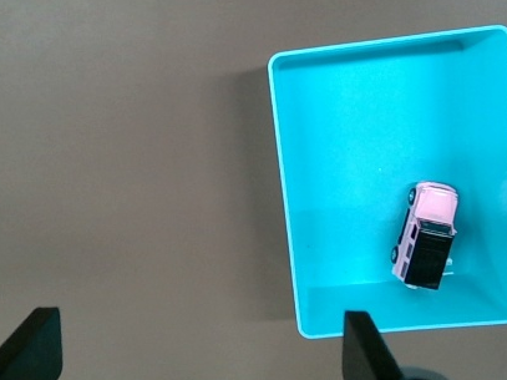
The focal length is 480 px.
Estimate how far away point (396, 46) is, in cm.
54.6
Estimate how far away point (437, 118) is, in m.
0.580
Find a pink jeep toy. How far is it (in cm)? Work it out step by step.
Location: (419, 256)
Edges: (410, 286), (441, 183)
Apparent size = √((441 − 410)² + (286 − 183)²) = 108 px
Actual size ≈ 12.7 cm
Distance = focal length × actual size / apparent size = 480 × 12.7 / 108 = 56.4 cm
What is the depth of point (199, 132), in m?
0.606
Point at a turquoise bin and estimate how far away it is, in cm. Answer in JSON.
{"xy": [383, 116], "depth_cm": 58.5}
